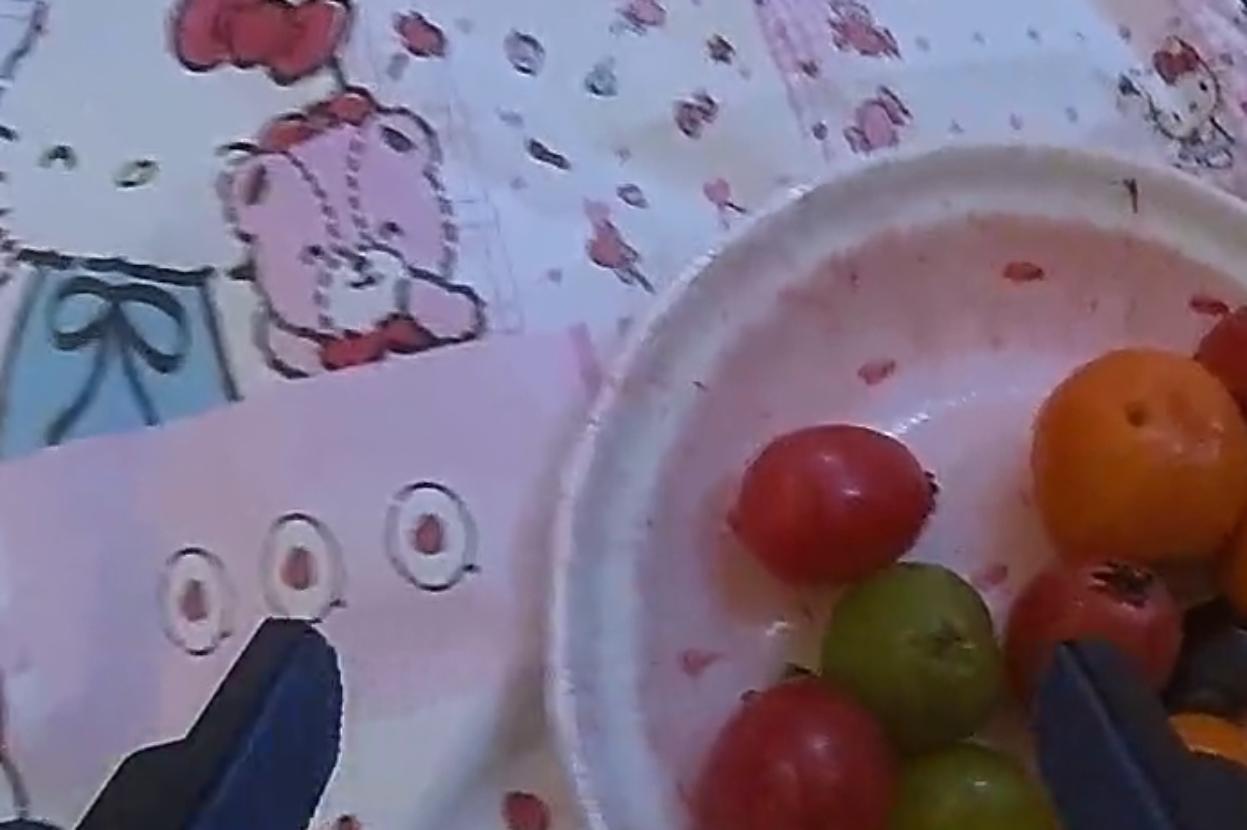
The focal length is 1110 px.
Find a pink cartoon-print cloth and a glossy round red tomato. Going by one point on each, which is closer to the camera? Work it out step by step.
Pink cartoon-print cloth: at (119, 103), depth ≈ 21.6 cm
Glossy round red tomato: at (831, 501), depth ≈ 18.4 cm
Comparison: 18.4 < 21.6
Answer: glossy round red tomato
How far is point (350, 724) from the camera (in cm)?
17.1
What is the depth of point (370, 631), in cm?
17.6
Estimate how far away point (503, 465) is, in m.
0.19
